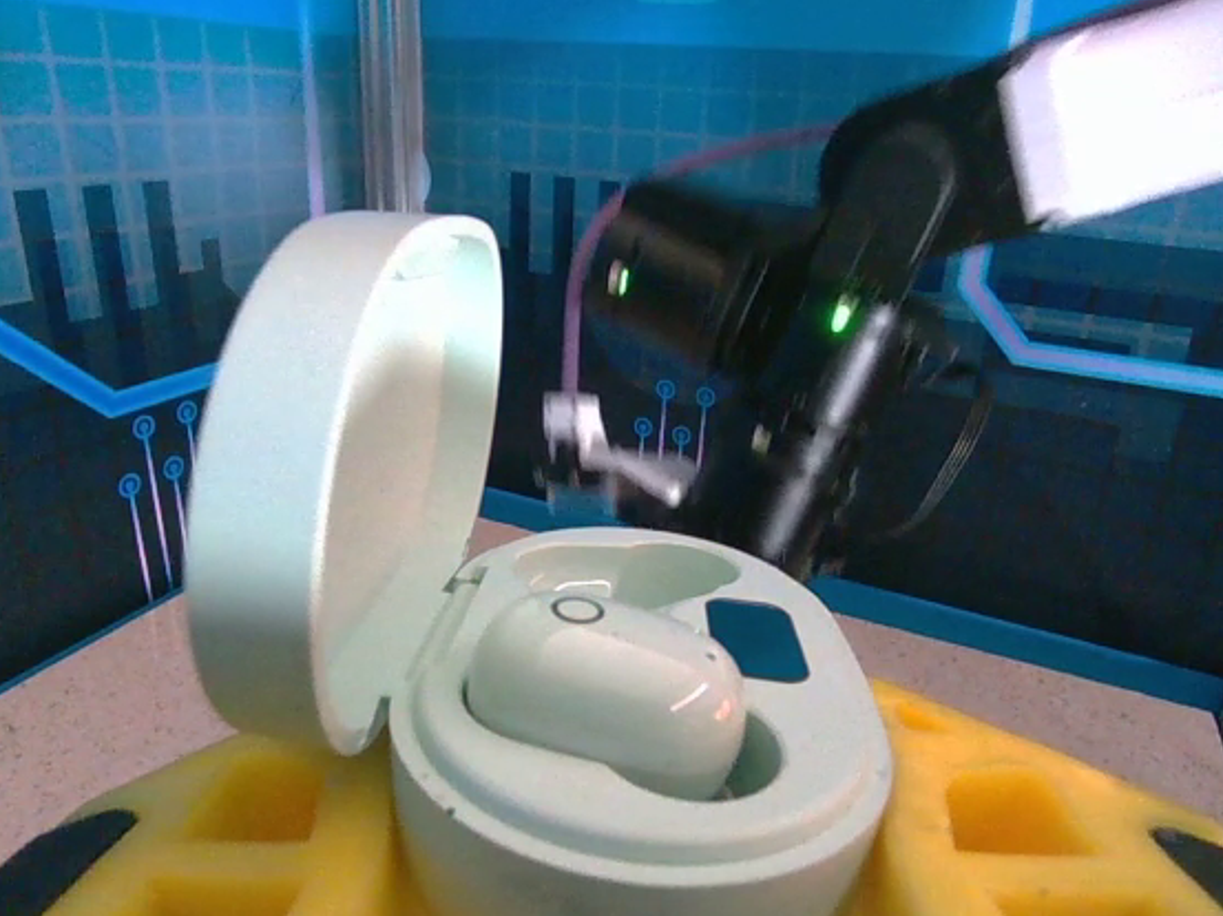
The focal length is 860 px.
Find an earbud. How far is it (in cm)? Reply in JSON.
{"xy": [604, 680], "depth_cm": 6.9}
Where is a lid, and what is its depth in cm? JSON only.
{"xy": [348, 348], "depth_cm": 6.5}
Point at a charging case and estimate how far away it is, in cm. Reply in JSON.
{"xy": [496, 837], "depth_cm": 6.2}
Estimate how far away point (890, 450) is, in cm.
67.7
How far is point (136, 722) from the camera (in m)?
0.512
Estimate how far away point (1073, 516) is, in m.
0.633
